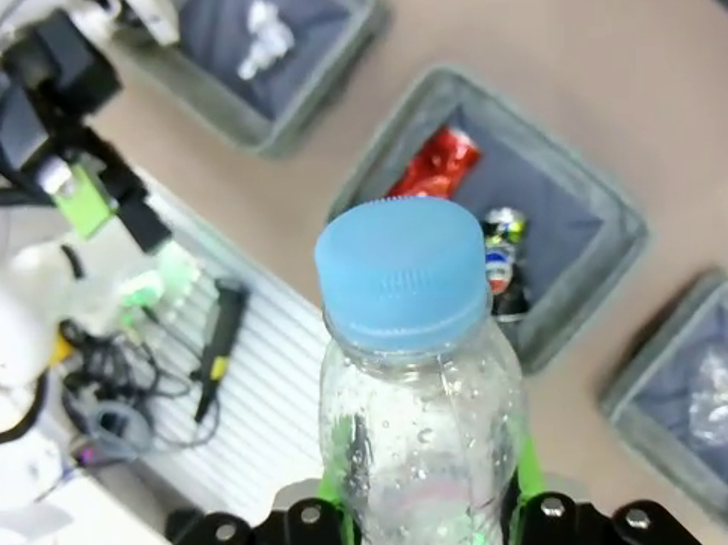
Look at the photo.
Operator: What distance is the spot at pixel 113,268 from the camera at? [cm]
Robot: Along the camera's viewing axis, the spot at pixel 113,268 is 76.6cm out.
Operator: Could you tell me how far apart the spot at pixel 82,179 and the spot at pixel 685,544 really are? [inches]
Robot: The vector from the spot at pixel 82,179 to the spot at pixel 685,544 has a length of 11.7in.
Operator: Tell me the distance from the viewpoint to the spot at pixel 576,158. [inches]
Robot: The distance between the lens and the spot at pixel 576,158 is 19.8in.
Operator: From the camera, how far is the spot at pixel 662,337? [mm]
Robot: The spot at pixel 662,337 lies at roughly 535mm from the camera.
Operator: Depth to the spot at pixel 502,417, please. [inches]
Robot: In camera coordinates, the spot at pixel 502,417 has a depth of 4.1in.
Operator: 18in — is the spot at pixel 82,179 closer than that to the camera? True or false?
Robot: True
